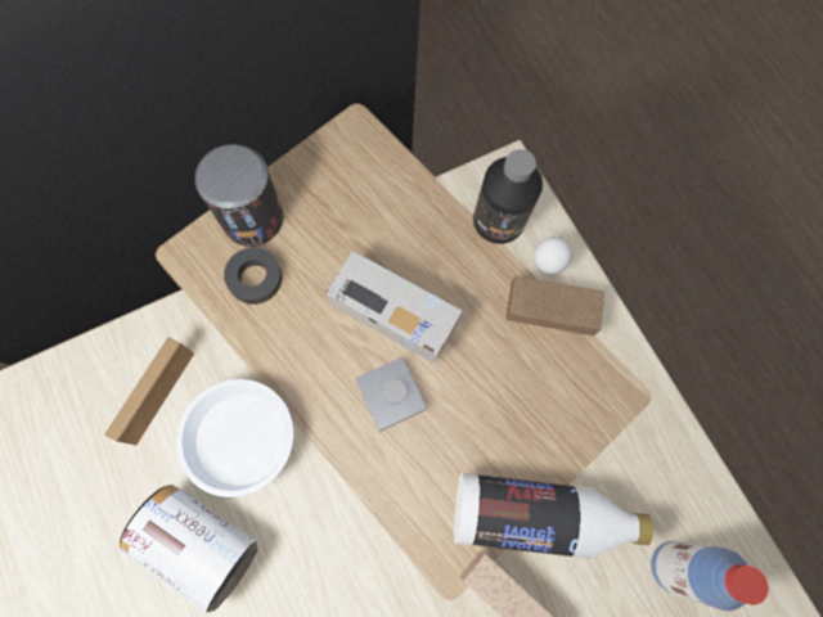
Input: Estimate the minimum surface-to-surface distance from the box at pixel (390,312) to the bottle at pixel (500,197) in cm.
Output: 10.6
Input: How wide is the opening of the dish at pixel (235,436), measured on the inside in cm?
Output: 10.8
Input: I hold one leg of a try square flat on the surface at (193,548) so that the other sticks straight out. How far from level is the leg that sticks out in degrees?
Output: 77
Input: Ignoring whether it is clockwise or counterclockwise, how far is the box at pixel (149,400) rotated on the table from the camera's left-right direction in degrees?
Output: 63
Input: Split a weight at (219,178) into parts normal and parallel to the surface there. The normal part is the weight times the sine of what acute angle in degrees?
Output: 90
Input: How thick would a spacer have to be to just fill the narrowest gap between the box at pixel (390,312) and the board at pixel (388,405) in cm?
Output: 1.3
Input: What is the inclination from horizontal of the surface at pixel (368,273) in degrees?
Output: 0
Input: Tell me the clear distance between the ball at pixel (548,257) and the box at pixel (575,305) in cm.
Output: 1.4
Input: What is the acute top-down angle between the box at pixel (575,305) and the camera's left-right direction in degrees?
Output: 10
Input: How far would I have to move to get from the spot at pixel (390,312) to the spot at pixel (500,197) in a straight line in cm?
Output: 16.8
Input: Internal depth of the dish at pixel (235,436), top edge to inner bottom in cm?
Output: 2.8
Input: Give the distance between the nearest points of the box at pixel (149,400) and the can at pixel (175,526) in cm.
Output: 6.4
